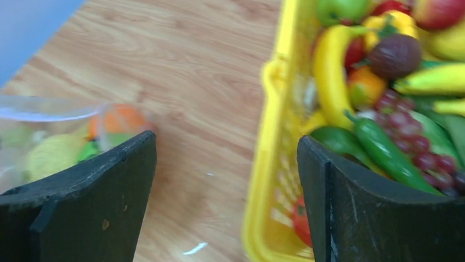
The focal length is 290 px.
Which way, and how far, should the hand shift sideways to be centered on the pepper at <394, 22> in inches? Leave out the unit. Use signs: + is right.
8.7
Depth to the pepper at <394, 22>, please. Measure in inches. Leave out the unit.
15.5
